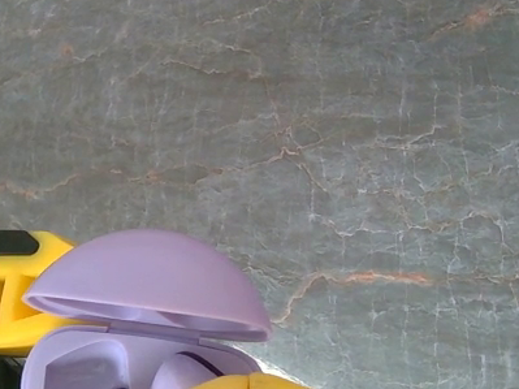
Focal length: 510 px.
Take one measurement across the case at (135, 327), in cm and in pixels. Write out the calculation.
Actual span ≈ 3.0 cm
Endpoints: (106, 236), (152, 378)
Span in pixels = √((152 − 106)² + (378 − 236)²) = 149 px
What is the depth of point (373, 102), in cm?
34.5
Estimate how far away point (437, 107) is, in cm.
32.4
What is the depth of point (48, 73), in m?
0.519
